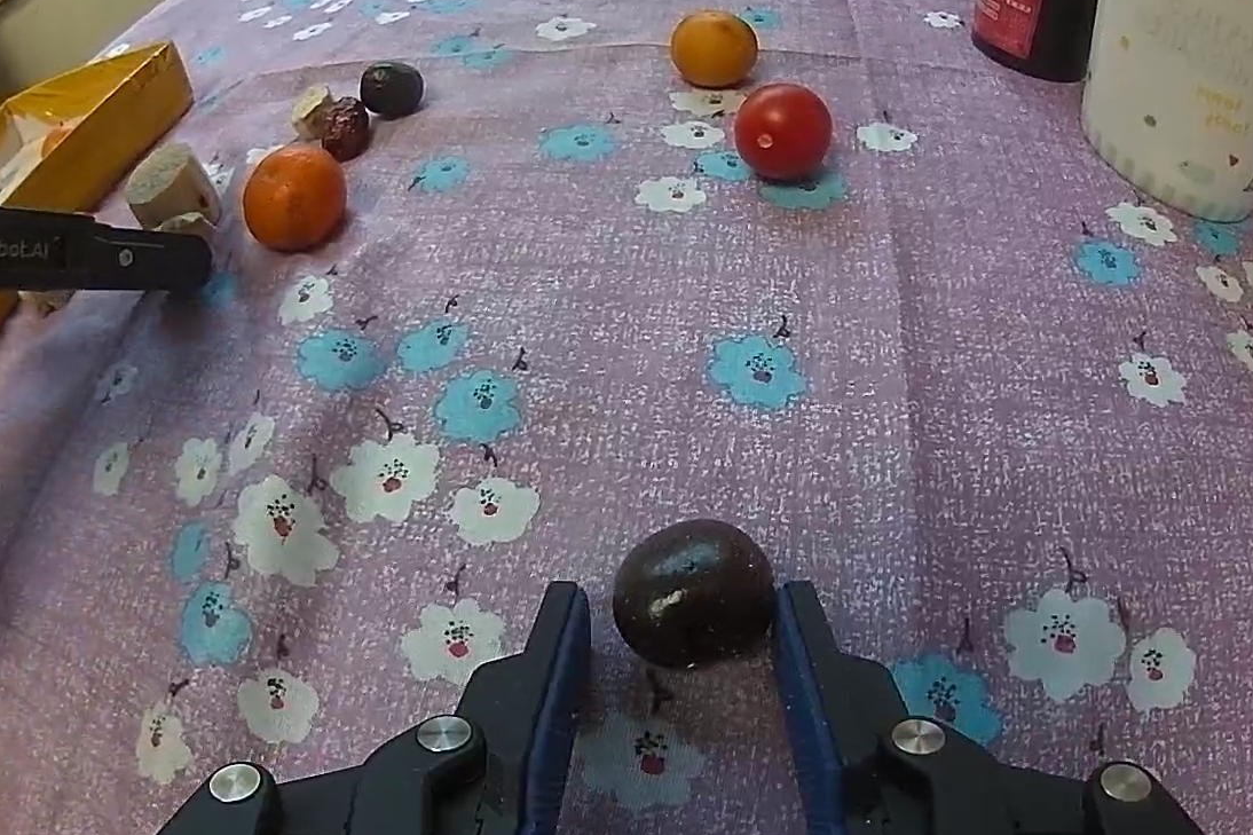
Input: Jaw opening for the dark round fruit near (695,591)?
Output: 0.028 m
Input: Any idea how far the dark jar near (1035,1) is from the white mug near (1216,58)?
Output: 0.100 m
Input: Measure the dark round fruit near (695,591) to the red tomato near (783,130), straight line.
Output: 0.136 m
